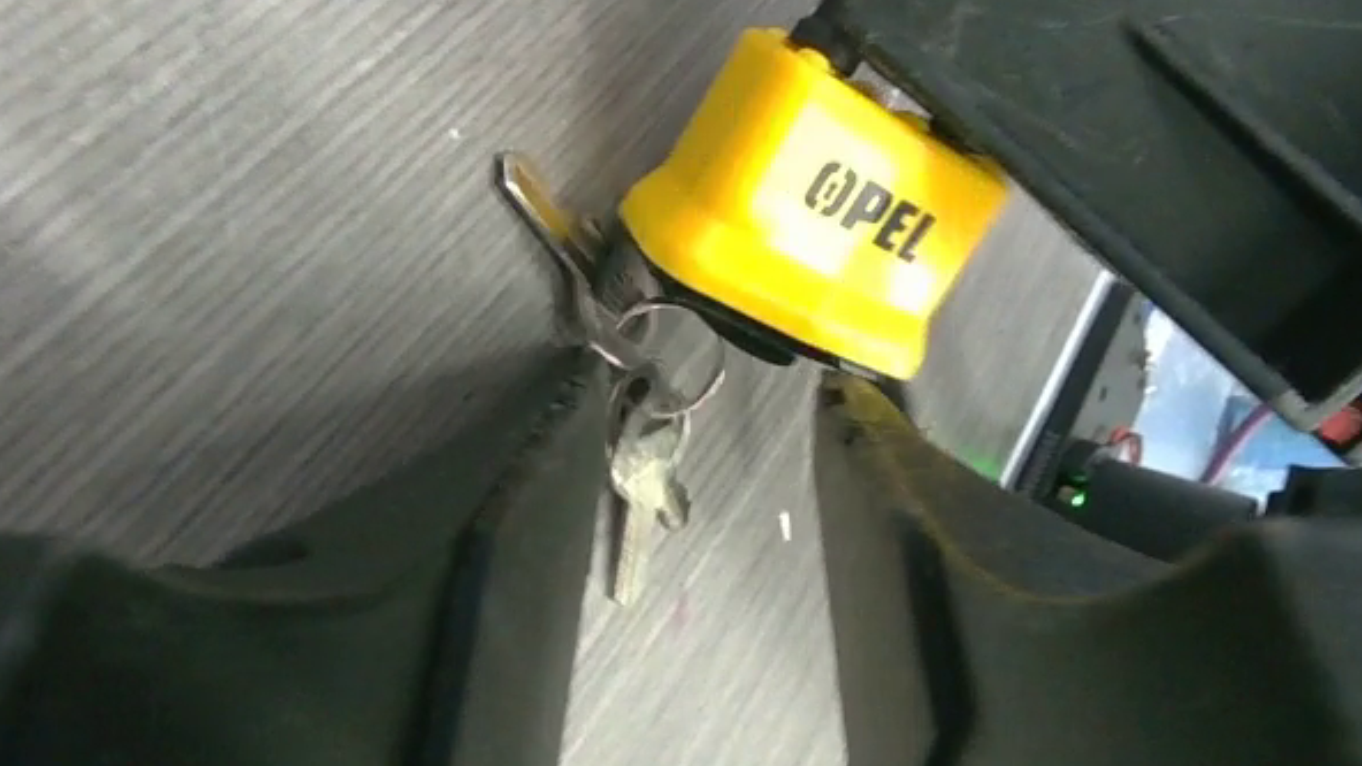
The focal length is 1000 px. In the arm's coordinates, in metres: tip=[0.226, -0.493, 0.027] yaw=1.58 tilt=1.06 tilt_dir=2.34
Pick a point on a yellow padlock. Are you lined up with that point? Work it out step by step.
Yellow padlock: at (813, 228)
Where the gripper would land, going straight down: (628, 371)
Error right in the picture ≈ 0.002 m
Error up in the picture ≈ 0.027 m
Picture right, in the arm's axes = (cos(yaw), sin(yaw)) = (cos(1.58), sin(1.58)) = (-0.009, 1.000)
Picture up, in the arm's axes = (-sin(yaw), cos(yaw)) = (-1.000, -0.009)
Move = error right × picture right + error up × picture up = 0.002 × (-0.009, 1.000) + 0.027 × (-1.000, -0.009) = (-0.027, 0.002) m
Goal = tip + move = (0.226, -0.493) + (-0.027, 0.002) = (0.199, -0.491) m
Length of the move = √((-0.027)² + 0.002²) = 0.027 m
Lined up (within 0.02 m)? 0.027 ≥ 0.02, so no
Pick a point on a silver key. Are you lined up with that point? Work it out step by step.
Silver key: at (546, 228)
Where the gripper would land, going straight down: (628, 371)
Error right in the picture ≈ -0.018 m
Error up in the picture ≈ 0.026 m
Picture right, in the arm's axes = (cos(yaw), sin(yaw)) = (cos(1.58), sin(1.58)) = (-0.009, 1.000)
Picture up, in the arm's axes = (-sin(yaw), cos(yaw)) = (-1.000, -0.009)
Move = error right × picture right + error up × picture up = -0.018 × (-0.009, 1.000) + 0.026 × (-1.000, -0.009) = (-0.026, -0.018) m
Goal = tip + move = (0.226, -0.493) + (-0.026, -0.018) = (0.200, -0.511) m
Length of the move = √((-0.026)² + (-0.018)²) = 0.032 m
Lined up (within 0.02 m)? 0.032 ≥ 0.02, so no
